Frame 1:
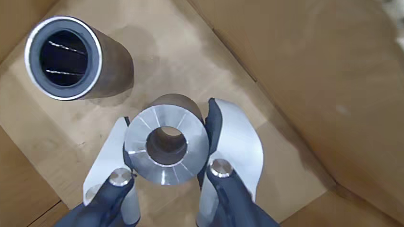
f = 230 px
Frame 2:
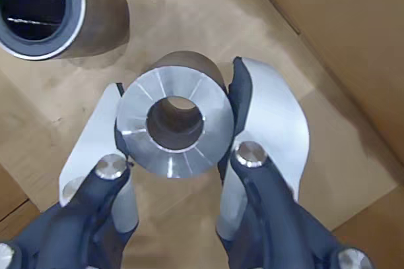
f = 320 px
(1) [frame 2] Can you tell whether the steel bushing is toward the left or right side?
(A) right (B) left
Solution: B
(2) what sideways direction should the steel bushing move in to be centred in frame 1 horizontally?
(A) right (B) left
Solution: A
